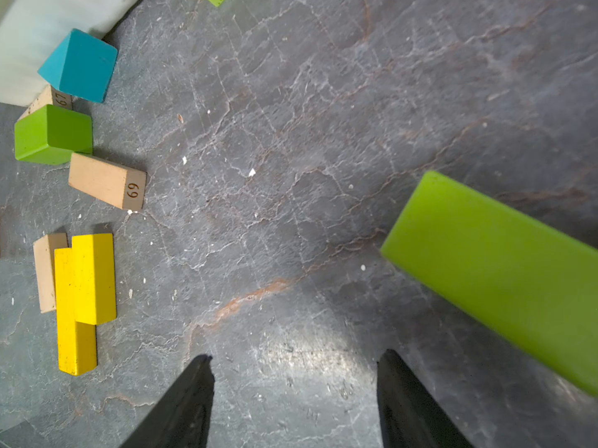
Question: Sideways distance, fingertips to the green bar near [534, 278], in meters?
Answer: 0.060 meters right to line up with the green bar near [534, 278].

